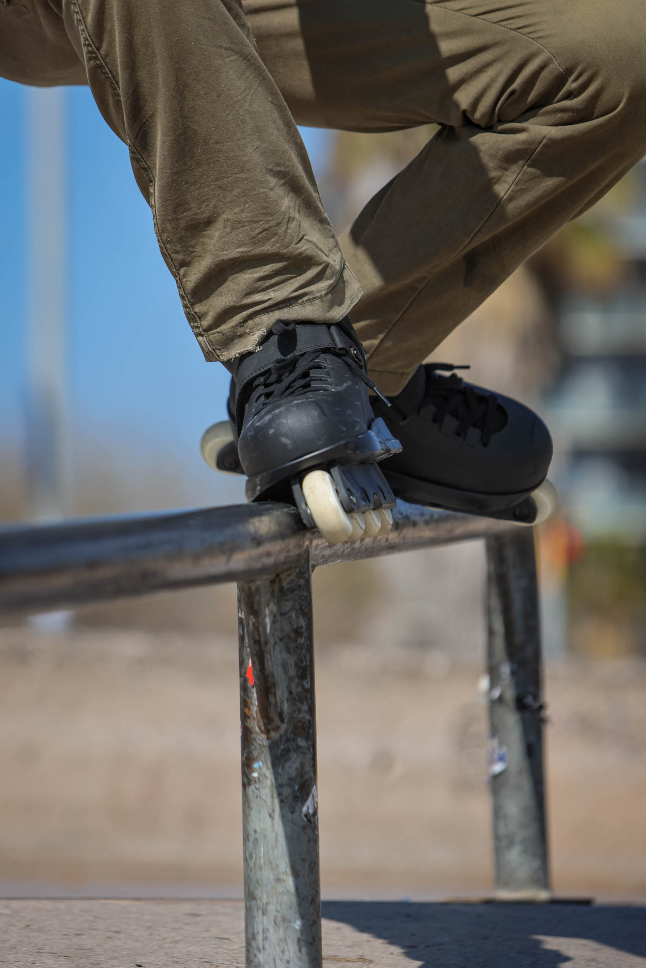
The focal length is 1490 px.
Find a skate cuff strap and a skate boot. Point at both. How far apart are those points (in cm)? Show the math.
Skate cuff strap: at (291, 349), depth ≈ 115.1 cm
Skate boot: at (308, 431), depth ≈ 108.8 cm
Difference across the image ≈ 6.7 cm
Depth difference = 115.1 - 108.8 = 6.3 cm
Straight-line distance = √(difference across the image² + depth difference²) = √(6.7² + 6.3²) = 9.2 cm
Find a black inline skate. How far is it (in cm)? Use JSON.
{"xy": [453, 447], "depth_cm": 134.3}
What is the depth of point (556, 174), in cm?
130.8
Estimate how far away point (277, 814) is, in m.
1.072
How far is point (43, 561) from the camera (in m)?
0.867
